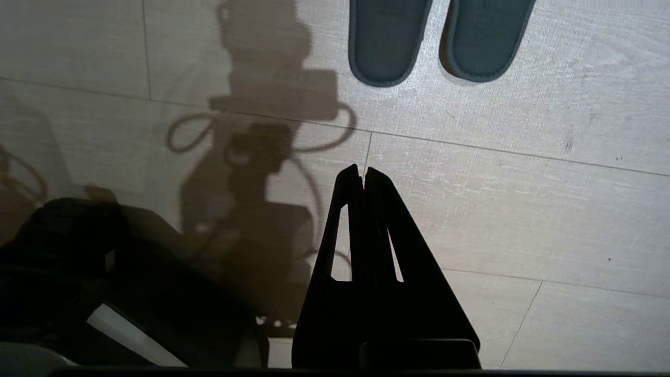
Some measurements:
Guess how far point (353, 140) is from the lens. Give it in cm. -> 44.1 cm
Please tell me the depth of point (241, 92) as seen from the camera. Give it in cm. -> 41.7 cm
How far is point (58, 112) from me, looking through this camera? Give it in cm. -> 42.9 cm
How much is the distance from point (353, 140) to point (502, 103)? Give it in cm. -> 19.1 cm
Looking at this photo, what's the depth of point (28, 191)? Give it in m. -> 0.474 m
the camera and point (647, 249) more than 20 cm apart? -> Yes
